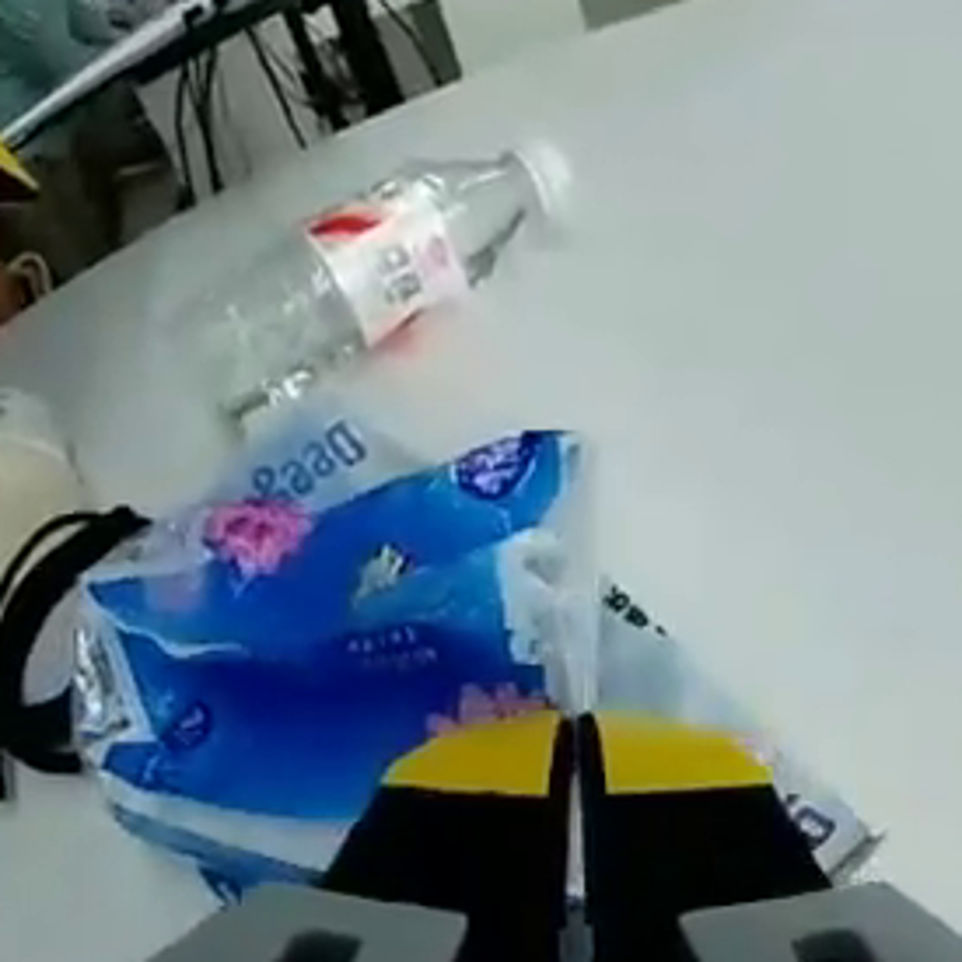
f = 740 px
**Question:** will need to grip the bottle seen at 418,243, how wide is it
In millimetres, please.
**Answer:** approx. 54 mm

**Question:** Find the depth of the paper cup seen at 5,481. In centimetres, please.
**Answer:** approx. 23.1 cm

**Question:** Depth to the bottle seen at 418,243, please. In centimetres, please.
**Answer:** approx. 28.0 cm

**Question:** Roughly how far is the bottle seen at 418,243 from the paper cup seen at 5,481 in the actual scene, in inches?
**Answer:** approx. 7.7 in

